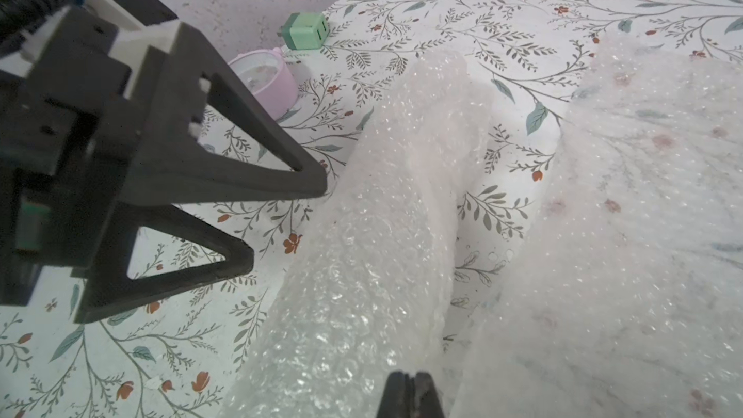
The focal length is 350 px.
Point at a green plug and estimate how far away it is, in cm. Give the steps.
Location: (304, 31)
Endpoints: (280, 31), (329, 31)
Size in the image = 329 - 280 = 49 px
Real size: about 5.9 cm
Depth = focal length * real size / size in the image = 350 * 5.9 / 49 = 42.1 cm
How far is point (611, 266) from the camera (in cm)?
23.0
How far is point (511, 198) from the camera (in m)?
0.272
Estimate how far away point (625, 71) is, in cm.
32.6
